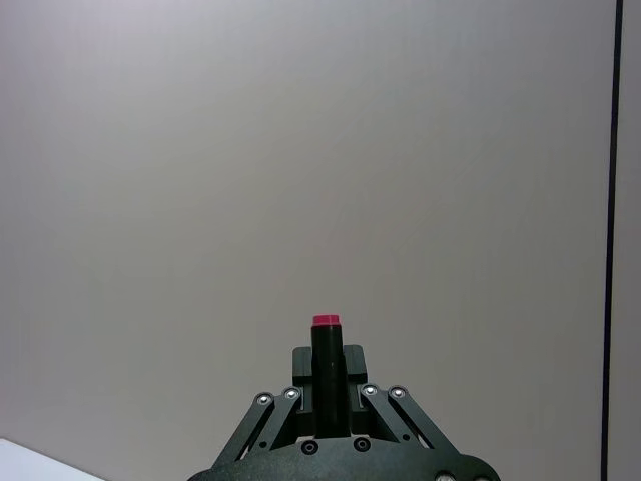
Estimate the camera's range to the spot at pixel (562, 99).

30.9 centimetres.

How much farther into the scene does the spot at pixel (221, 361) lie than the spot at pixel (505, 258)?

12.1 centimetres.

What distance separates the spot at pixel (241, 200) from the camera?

43.7 centimetres.

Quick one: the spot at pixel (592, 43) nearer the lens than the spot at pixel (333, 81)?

Yes.

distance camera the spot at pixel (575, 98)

30.6 centimetres.

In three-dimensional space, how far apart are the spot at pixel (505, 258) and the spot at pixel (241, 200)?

27.0 centimetres.

